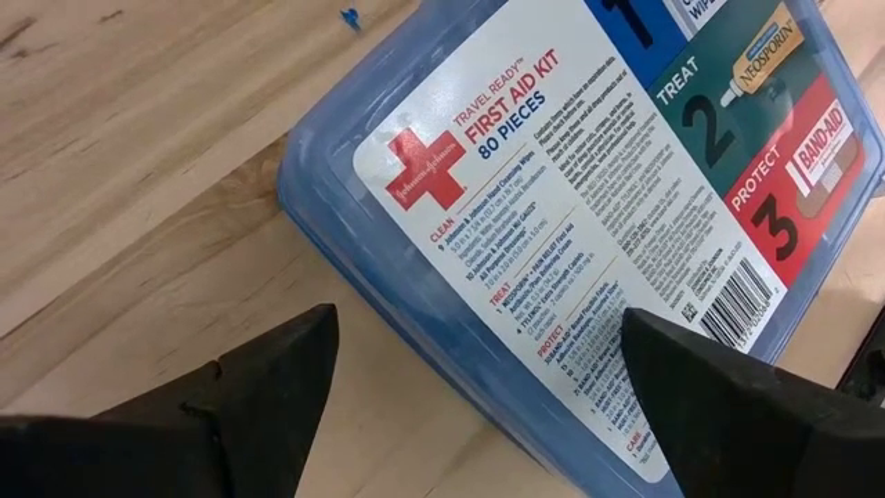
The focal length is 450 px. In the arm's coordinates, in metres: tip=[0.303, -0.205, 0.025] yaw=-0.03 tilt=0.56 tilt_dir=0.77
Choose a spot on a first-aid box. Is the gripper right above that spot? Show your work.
First-aid box: at (581, 237)
Where the gripper would land: (487, 330)
Gap right in the image: about 0.016 m
Gap up in the image: about 0.023 m
Image right, in the arm's axes = (cos(yaw), sin(yaw)) = (cos(-0.03), sin(-0.03)) = (1.000, -0.030)
Image up, in the arm's axes = (-sin(yaw), cos(yaw)) = (0.030, 1.000)
Move = gap right * image right + gap up * image up = 0.016 * (1.000, -0.030) + 0.023 * (0.030, 1.000) = (0.017, 0.023) m
New position = tip + move = (0.303, -0.205) + (0.017, 0.023) = (0.320, -0.182) m
Distance to move = sqrt(0.017^2 + 0.023^2) = 0.029 m
Lined up (within 0.02 m)? 0.029 >= 0.02, so no
